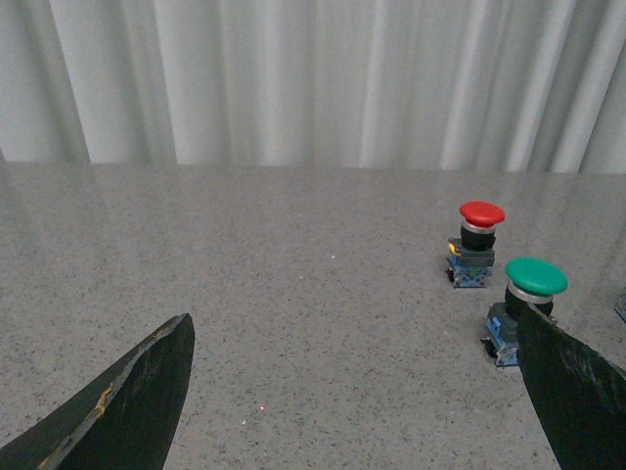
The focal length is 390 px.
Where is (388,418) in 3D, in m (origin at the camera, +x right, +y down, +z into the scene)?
(0.049, 0.114, 0.250)

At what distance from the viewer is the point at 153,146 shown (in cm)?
69.5

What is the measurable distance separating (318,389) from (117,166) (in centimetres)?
57.2

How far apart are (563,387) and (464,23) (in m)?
0.628

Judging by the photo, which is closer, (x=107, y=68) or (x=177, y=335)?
(x=177, y=335)

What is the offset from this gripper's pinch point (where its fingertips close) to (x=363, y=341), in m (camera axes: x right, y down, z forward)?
(0.032, 0.059, 0.209)

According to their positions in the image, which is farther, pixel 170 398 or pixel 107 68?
pixel 107 68

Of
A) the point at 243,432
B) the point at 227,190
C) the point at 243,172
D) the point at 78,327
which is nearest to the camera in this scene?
the point at 243,432

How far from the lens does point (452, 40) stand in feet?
1.925

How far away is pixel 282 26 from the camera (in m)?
0.574

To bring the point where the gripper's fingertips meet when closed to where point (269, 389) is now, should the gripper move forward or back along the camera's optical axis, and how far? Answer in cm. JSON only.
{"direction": "forward", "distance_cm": 16.7}

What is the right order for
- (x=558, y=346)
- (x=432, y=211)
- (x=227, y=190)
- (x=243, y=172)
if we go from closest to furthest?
(x=558, y=346), (x=432, y=211), (x=227, y=190), (x=243, y=172)

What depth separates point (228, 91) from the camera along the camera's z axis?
0.637 m

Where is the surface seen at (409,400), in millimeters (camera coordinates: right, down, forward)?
(65, 108, 262)

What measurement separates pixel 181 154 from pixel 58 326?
16.05 inches

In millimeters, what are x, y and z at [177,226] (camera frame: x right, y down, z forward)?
(-165, -17, 477)

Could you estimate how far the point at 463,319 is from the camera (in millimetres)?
334

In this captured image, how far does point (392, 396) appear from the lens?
0.871ft

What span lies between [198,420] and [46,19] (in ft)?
2.165

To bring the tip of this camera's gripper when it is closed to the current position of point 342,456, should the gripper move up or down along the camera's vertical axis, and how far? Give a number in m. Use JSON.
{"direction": "down", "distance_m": 0.105}

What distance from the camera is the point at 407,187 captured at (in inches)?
23.76

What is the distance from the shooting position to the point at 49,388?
0.878 feet

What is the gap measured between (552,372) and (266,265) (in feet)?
1.094

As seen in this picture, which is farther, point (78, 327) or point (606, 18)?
point (606, 18)

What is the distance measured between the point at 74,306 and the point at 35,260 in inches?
4.32

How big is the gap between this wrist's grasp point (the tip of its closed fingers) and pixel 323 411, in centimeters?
17.7

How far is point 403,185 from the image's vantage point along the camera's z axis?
0.608m
